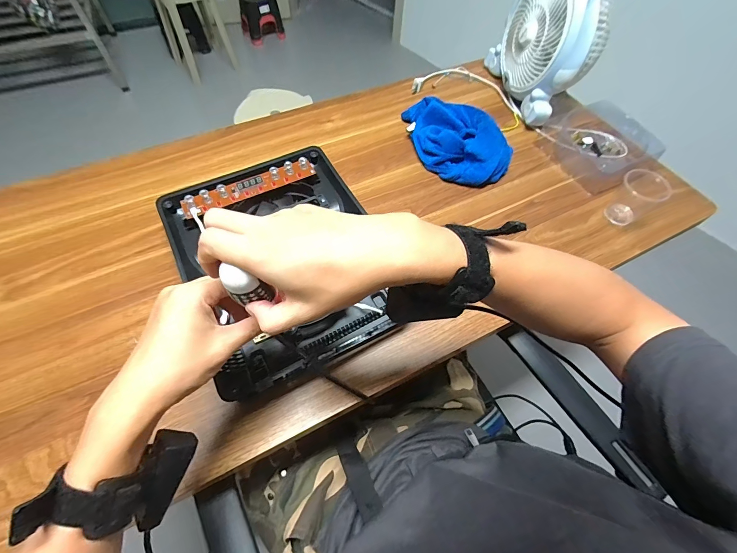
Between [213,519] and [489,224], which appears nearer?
[213,519]

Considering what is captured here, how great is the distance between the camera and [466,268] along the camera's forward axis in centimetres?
24.4

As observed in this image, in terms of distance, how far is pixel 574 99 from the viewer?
80.6 centimetres

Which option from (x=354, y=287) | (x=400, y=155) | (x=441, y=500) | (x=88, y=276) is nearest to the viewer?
(x=354, y=287)

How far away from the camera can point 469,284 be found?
0.812 feet

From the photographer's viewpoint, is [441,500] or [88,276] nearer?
[441,500]

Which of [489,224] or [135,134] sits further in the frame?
[135,134]

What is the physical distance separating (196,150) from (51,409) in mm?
469

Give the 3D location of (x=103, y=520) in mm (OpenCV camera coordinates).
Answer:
(-173, 159, 221)

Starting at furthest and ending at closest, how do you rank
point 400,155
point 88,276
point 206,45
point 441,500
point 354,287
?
1. point 206,45
2. point 400,155
3. point 88,276
4. point 441,500
5. point 354,287

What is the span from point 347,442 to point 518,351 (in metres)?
0.314

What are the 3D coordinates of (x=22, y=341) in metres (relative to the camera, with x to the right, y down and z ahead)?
(-0.448, 0.085, 0.438)

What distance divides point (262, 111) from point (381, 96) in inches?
25.71

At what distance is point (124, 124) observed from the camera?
6.872 feet

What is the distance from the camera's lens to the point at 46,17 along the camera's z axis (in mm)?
1668

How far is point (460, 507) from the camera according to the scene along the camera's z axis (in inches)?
13.81

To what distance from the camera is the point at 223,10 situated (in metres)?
2.143

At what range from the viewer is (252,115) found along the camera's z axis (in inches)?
48.05

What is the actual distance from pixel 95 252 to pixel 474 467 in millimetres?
619

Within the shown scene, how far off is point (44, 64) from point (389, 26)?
82.46 inches

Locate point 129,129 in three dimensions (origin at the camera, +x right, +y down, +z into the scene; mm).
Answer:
(-1503, -924, 2125)

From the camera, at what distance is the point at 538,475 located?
330mm

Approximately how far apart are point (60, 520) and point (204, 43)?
261.0 cm
